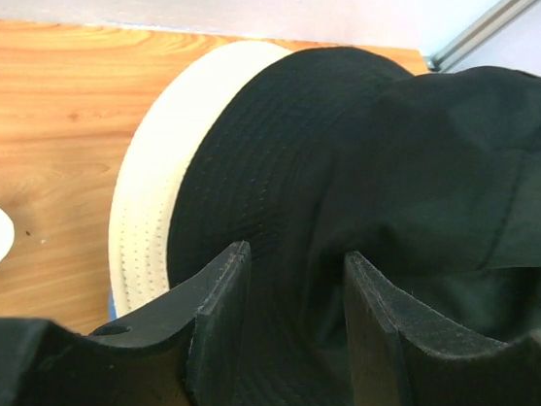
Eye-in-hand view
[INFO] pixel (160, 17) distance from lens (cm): 43
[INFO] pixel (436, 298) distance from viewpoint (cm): 14
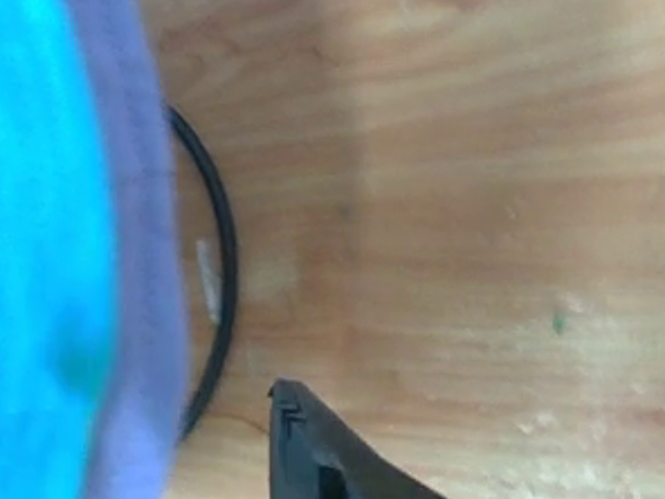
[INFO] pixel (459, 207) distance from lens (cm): 26
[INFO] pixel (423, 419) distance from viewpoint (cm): 26
